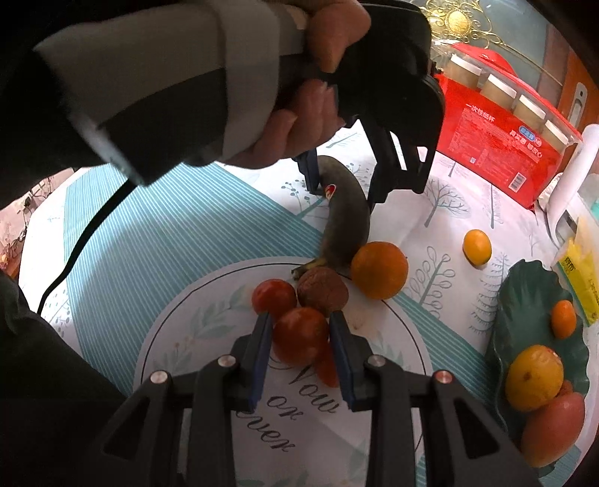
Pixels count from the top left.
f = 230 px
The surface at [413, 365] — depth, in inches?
Around 5.1 inches.
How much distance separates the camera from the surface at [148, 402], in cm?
It's 5.1 centimetres away.
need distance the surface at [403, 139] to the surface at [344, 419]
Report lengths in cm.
It's about 16.9 centimetres.
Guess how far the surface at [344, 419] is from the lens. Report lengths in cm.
The surface at [344, 419] sits about 11.0 centimetres away.
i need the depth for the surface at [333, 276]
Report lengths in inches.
Roughly 5.4 inches from the viewpoint.
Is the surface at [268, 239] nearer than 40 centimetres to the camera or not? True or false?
True
